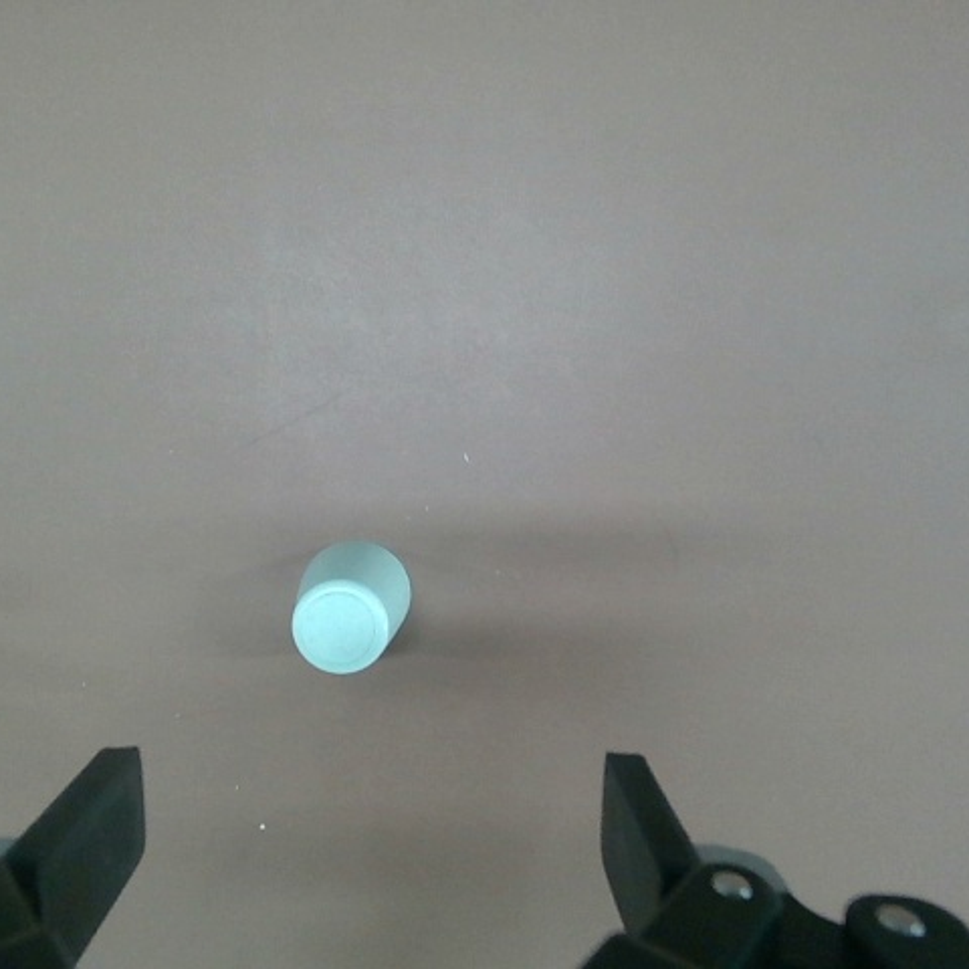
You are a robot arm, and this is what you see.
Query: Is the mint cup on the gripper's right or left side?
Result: left
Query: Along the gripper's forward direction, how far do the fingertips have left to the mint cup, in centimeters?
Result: around 28.4 centimetres
